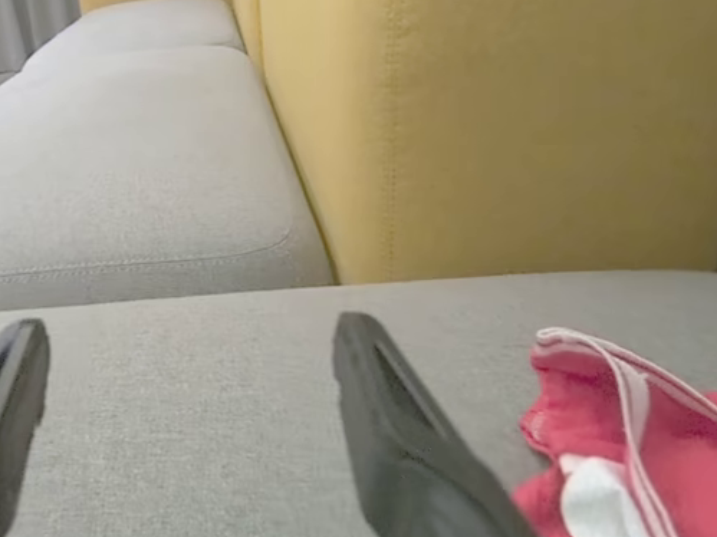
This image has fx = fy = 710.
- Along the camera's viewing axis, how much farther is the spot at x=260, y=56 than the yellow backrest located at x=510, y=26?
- About 97.5 cm.
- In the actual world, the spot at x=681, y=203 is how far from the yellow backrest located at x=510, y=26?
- About 20.9 cm.
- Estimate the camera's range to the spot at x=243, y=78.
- About 129.0 cm.
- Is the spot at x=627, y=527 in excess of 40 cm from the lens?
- No.
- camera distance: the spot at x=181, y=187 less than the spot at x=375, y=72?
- No.
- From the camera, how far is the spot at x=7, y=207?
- About 67.1 cm.
